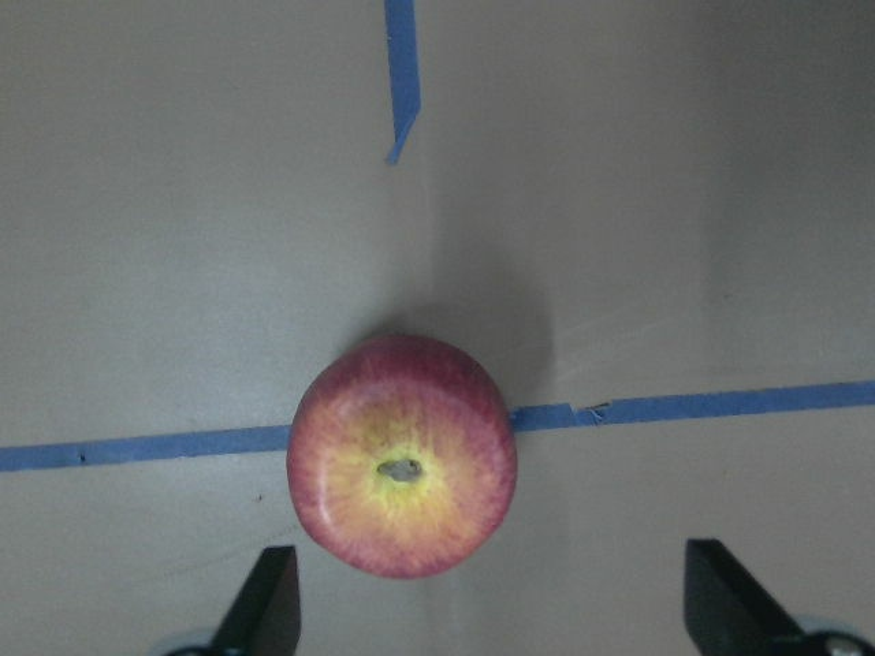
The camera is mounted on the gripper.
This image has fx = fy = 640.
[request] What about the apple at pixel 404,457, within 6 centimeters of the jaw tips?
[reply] Yes
